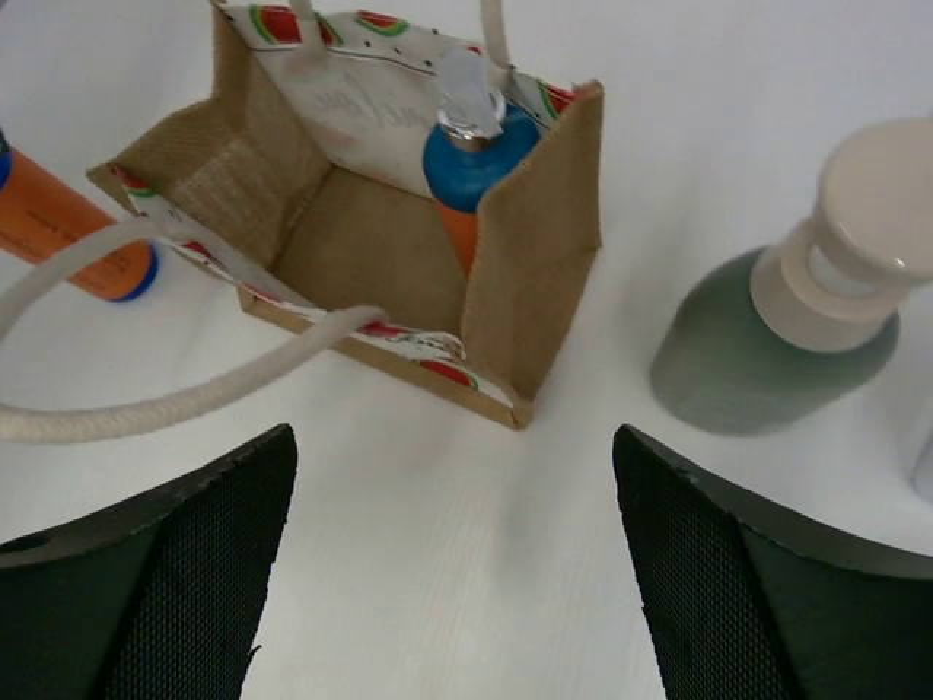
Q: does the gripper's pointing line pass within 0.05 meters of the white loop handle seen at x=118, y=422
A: No
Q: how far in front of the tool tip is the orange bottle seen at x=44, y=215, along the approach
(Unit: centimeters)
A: Approx. 20.9 centimeters
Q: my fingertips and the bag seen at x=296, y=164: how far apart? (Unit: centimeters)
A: Approx. 28.6 centimeters
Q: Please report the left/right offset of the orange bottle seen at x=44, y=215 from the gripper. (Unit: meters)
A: 0.255 meters to the left
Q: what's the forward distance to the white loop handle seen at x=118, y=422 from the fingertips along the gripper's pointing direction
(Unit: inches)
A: Approx. 0.4 inches
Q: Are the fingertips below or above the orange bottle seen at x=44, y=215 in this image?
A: Below
